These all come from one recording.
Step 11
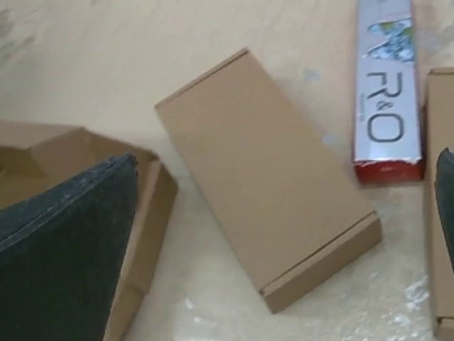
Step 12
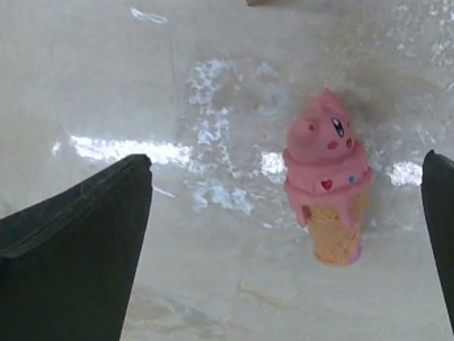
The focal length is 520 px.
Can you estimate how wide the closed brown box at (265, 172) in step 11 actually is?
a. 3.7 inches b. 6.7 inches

a.

